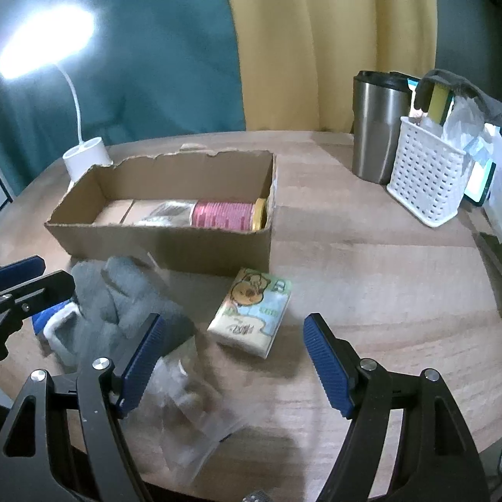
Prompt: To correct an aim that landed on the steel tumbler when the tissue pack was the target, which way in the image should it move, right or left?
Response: Left.

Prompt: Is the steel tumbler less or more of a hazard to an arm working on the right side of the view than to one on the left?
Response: More.

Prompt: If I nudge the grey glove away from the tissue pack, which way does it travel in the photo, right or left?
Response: Left.

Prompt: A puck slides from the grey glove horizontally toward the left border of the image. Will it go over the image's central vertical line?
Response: No.

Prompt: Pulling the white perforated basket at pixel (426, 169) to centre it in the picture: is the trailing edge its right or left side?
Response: Right.

